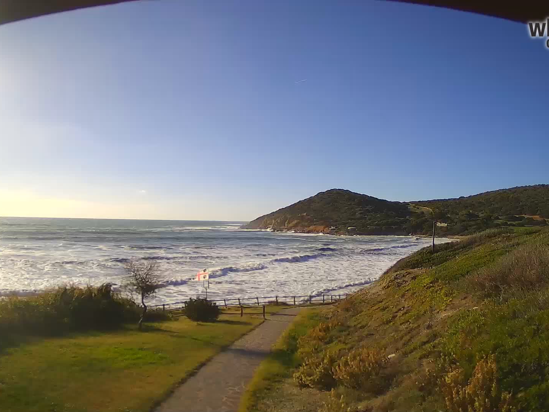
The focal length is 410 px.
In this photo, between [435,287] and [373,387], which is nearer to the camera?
[373,387]

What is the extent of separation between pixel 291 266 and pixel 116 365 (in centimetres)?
4250

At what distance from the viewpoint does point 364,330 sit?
1467cm

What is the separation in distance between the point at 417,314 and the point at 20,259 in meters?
61.8

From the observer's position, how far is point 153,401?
10.8m

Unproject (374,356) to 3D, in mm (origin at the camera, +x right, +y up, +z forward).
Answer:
(2186, -3285, 9059)

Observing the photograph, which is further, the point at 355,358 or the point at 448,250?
the point at 448,250

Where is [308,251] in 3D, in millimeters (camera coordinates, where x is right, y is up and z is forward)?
(6025, -8126, 73616)

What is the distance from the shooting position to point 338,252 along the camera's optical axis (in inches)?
2827

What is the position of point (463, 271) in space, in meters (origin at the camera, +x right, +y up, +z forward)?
(6.77, -2.36, 14.95)

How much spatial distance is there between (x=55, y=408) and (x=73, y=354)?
5.09 m

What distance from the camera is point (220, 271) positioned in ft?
162

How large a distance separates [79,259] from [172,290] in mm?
28675

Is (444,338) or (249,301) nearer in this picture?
(444,338)

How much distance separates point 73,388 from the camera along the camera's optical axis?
11.0 meters

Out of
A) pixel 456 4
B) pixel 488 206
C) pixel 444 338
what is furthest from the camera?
pixel 488 206

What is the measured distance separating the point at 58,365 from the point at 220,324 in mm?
11643

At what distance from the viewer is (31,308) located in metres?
18.9

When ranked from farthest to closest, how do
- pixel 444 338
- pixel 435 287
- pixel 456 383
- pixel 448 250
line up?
pixel 448 250
pixel 435 287
pixel 444 338
pixel 456 383

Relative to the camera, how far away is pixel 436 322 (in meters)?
10.3

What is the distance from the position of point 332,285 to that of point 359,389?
33.1 metres

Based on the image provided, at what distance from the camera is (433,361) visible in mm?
7636

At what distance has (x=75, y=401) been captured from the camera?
10218 mm
